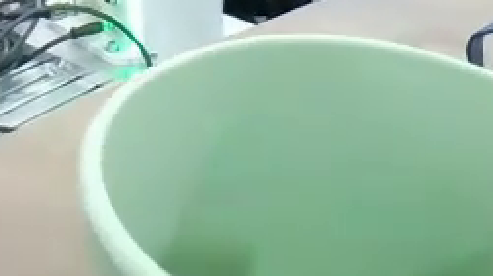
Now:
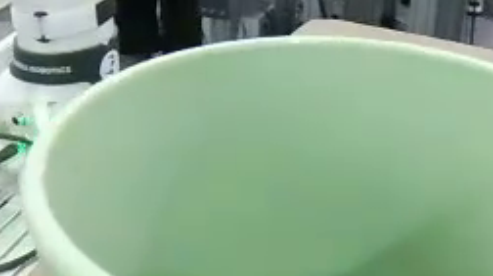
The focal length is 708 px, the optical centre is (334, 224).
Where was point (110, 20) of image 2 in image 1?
out of view
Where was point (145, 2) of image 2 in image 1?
out of view
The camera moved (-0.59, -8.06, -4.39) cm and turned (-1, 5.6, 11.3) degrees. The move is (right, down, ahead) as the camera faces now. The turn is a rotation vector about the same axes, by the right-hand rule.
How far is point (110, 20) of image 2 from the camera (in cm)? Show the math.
Same point in image 1: out of view, so can't triangulate
Depth by eye ≈ 70.4 cm
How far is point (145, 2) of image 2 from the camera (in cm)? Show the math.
Same point in image 1: out of view, so can't triangulate
Depth by eye ≈ 211.3 cm
